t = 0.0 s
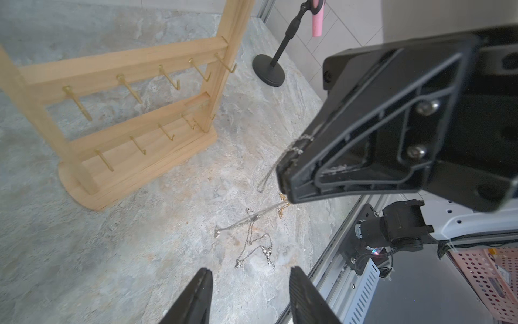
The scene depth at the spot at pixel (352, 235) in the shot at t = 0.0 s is 44 centimeters.
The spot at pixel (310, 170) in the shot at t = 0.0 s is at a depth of 9 centimeters.
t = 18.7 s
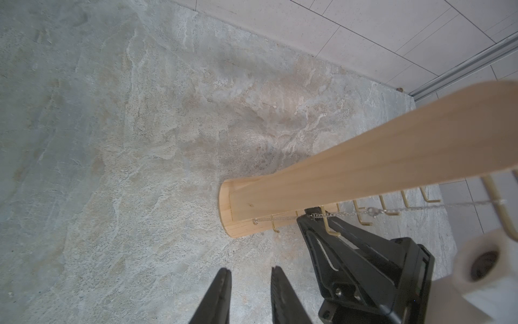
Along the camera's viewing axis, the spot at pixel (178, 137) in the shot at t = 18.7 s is 28 centimeters out.
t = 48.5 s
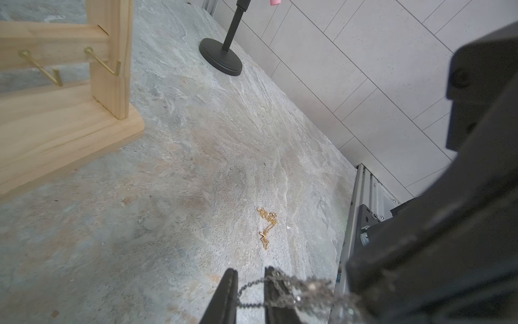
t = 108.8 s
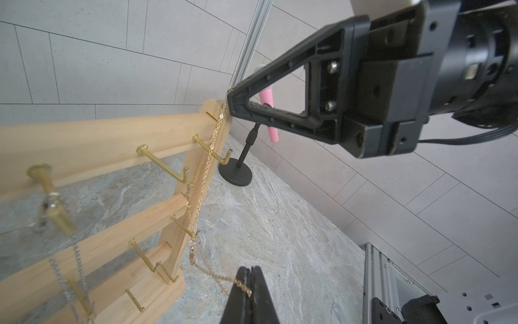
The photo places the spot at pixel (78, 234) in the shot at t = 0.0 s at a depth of 24 centimeters.
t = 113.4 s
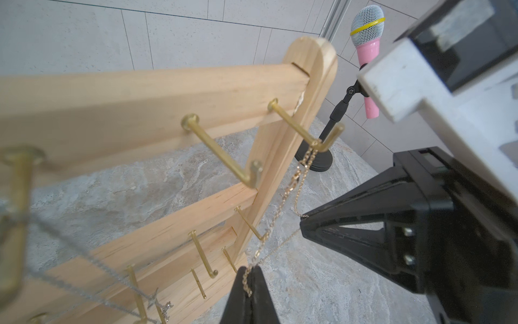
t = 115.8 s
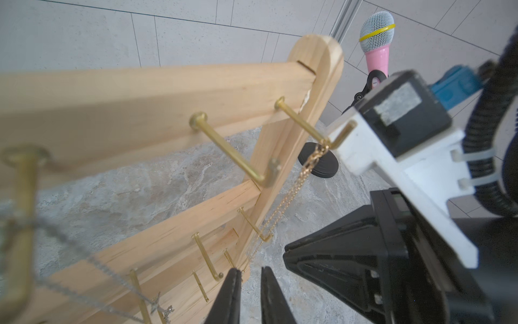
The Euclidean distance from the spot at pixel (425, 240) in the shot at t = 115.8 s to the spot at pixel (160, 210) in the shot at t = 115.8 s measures 32 centimeters.
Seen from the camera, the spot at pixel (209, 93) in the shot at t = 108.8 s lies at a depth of 65 centimeters.
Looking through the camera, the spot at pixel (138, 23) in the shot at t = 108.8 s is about 39 centimeters away.
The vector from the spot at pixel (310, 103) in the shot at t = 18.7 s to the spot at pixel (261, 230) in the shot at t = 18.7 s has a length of 29 centimeters.
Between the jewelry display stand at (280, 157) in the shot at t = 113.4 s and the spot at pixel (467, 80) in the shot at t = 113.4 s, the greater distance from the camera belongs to the jewelry display stand at (280, 157) in the shot at t = 113.4 s.
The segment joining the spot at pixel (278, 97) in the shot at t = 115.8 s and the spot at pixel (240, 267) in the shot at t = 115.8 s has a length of 23 centimeters.
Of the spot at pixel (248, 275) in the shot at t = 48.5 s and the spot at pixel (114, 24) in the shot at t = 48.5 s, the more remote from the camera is the spot at pixel (248, 275) in the shot at t = 48.5 s.
